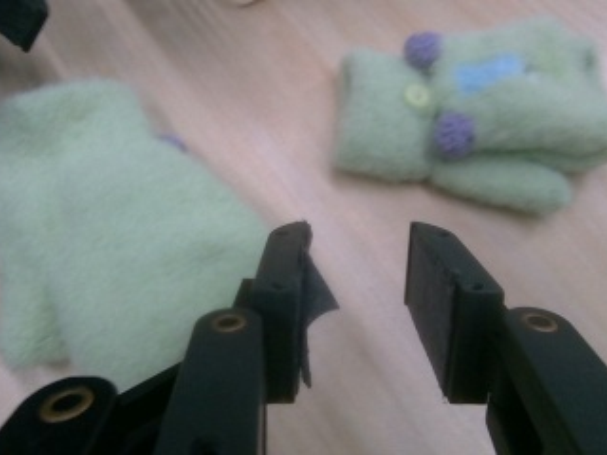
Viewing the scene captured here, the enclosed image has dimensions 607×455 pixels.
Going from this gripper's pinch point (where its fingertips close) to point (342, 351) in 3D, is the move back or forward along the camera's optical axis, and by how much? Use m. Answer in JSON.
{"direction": "forward", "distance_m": 0.024}

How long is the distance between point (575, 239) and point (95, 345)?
0.166m

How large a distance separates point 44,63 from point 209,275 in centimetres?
14.6

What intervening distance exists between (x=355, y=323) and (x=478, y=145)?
78 millimetres

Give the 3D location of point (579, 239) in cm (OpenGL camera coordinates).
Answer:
(10.7, -0.5, -15.5)

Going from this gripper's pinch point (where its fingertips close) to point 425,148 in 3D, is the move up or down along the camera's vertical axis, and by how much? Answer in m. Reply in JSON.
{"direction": "up", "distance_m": 0.036}

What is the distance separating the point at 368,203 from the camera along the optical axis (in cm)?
15.9

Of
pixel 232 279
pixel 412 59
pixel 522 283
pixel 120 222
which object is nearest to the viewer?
pixel 232 279

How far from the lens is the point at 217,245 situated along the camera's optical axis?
0.351 feet

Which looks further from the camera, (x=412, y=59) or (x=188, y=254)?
(x=412, y=59)

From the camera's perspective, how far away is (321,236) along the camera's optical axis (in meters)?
0.153

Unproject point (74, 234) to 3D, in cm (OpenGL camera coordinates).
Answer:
(-6.8, -0.2, -12.5)

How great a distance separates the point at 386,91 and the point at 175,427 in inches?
5.57

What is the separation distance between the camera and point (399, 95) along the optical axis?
0.519 feet

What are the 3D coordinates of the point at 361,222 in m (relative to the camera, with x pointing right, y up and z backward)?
(0.022, 0.002, -0.156)

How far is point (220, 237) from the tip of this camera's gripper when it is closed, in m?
0.035

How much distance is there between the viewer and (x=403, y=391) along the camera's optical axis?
0.431 feet

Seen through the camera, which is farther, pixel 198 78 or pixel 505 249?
pixel 198 78

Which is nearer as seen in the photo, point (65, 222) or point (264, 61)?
point (65, 222)

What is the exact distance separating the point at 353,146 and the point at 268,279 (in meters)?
0.091

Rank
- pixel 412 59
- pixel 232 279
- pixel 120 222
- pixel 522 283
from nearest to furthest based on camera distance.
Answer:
pixel 232 279, pixel 120 222, pixel 522 283, pixel 412 59

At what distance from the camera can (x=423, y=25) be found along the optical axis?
199mm

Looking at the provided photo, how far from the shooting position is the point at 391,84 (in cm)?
16.0

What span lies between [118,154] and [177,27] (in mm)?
89

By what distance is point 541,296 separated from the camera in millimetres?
145

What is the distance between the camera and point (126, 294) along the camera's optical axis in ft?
0.383

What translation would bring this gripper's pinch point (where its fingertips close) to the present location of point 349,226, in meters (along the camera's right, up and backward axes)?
(0.004, 0.007, -0.043)
